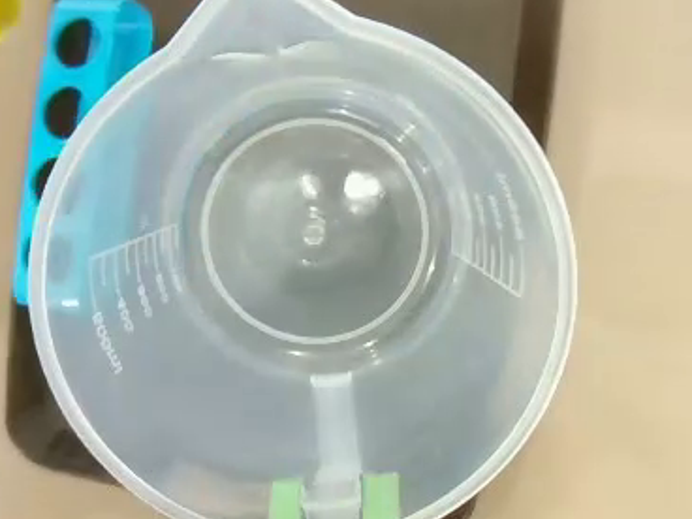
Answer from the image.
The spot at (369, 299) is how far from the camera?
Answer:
0.205 m.
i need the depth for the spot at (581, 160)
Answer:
0.387 m.
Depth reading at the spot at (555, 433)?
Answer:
0.395 m.
